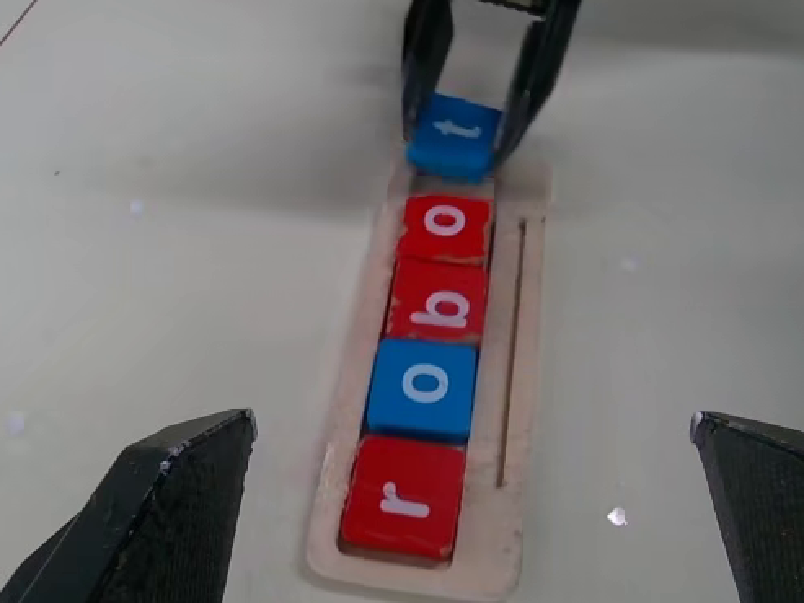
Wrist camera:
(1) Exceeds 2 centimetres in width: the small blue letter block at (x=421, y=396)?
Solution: yes
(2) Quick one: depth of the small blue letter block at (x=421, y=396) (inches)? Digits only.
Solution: 7.7
